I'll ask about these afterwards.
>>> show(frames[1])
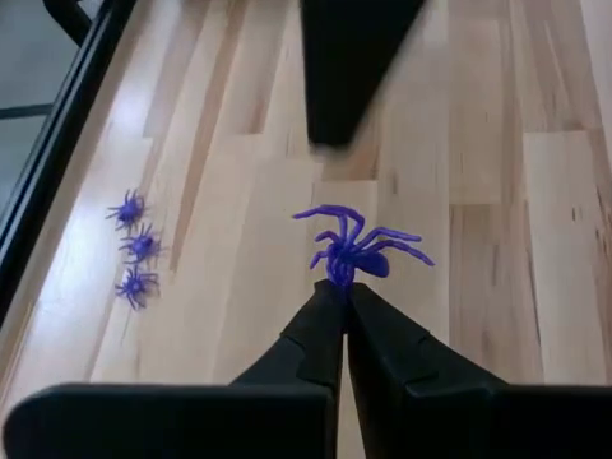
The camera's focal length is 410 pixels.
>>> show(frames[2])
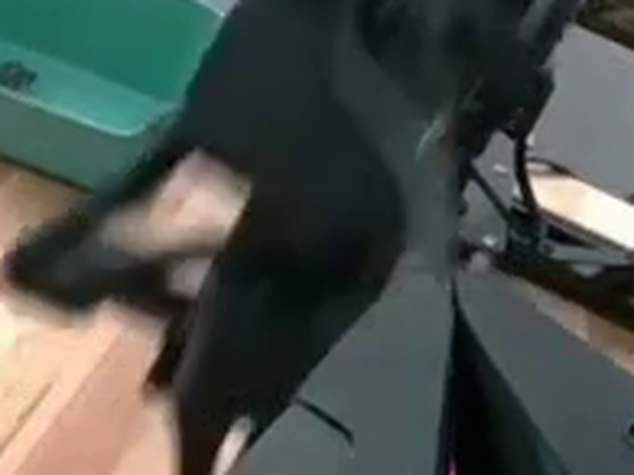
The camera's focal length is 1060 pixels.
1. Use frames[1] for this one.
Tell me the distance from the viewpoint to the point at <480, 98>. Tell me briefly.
I'd estimate 27.5 cm.
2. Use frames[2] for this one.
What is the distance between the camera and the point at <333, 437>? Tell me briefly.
Roughly 6.9 cm.
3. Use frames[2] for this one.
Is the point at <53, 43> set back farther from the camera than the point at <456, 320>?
yes
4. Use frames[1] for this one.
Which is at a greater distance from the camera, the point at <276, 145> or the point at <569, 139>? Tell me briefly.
Farther: the point at <276, 145>
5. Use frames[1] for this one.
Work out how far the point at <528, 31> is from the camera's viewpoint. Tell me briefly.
Roughly 28.8 cm.
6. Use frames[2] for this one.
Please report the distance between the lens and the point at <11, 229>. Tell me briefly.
The depth is 56.4 cm.
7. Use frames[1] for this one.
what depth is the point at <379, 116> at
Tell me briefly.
The point at <379, 116> sits about 29.3 cm away.
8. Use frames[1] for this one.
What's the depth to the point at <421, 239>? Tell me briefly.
Approximately 24.6 cm.
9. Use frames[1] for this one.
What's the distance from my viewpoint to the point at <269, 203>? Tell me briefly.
Depth: 28.8 cm.
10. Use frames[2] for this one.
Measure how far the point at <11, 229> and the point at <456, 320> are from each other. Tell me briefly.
The distance is about 50.4 cm.
